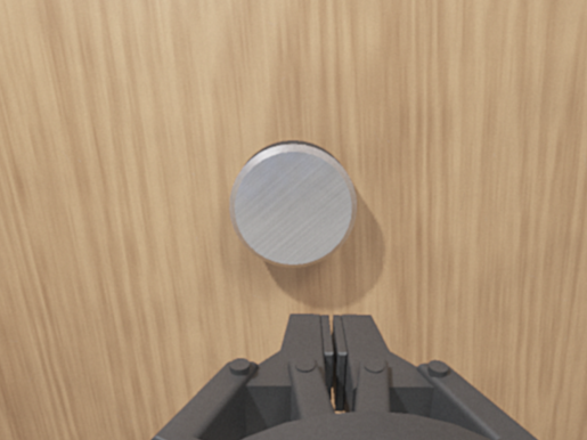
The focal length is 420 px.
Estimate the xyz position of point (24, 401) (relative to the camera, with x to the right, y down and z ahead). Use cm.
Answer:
(-21.9, 14.8, 36.0)

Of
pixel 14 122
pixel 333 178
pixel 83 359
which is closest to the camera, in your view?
pixel 333 178

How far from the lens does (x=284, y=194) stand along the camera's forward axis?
0.276 metres

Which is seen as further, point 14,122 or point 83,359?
point 83,359

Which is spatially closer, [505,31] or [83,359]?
[505,31]

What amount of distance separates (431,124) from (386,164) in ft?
0.138

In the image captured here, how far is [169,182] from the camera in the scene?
1.014 ft

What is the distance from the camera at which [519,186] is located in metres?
0.310

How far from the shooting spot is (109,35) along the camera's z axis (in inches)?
11.06

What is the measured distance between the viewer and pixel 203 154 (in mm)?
303

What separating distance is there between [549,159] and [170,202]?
0.923ft

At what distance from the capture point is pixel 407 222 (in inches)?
12.53

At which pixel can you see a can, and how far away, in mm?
[293,204], 278 mm

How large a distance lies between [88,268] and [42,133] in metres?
0.102

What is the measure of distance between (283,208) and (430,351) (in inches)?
7.18

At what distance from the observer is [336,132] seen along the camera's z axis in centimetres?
29.9

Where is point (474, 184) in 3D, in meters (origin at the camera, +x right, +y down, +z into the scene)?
(0.135, -0.027, 0.310)

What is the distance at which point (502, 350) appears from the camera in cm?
35.0
